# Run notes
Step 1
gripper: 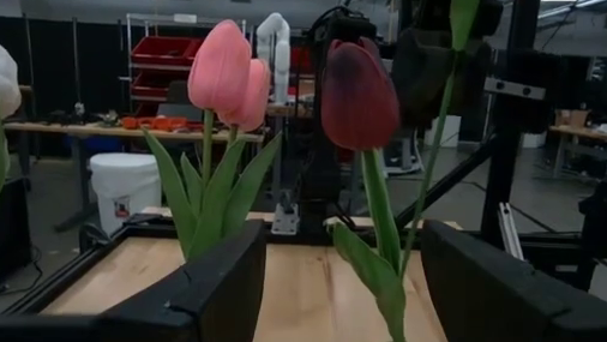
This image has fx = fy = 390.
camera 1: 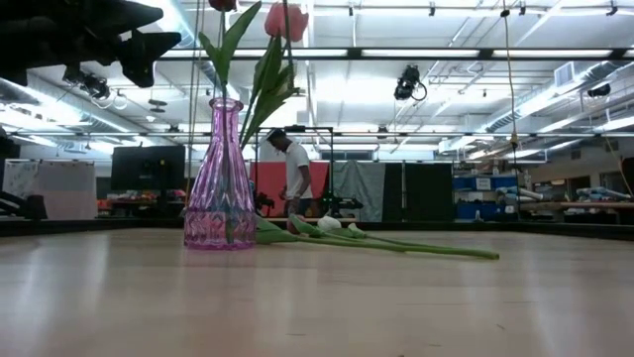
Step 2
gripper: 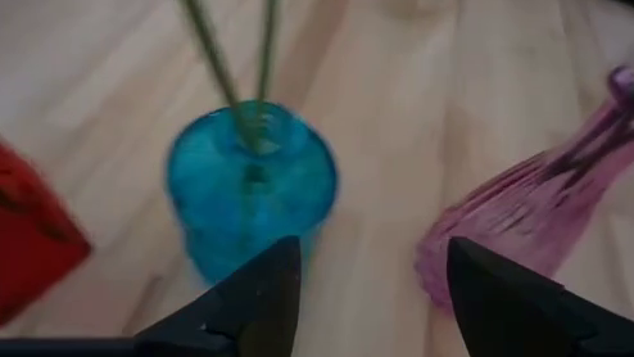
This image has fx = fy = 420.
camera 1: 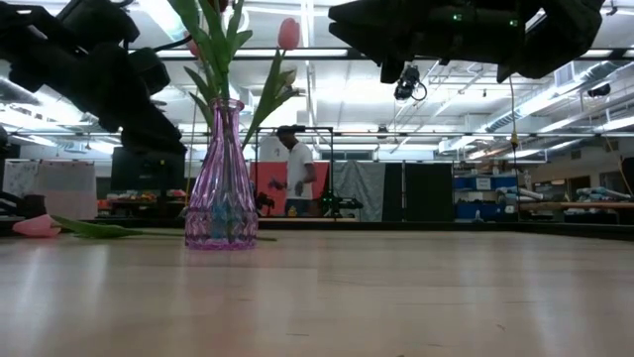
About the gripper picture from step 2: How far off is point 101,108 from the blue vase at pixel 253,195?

approximately 17.0cm

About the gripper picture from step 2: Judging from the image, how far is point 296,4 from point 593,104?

approximately 30.7cm

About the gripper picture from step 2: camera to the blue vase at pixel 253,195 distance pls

approximately 16.2cm

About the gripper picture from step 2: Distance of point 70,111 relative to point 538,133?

approximately 35.7cm

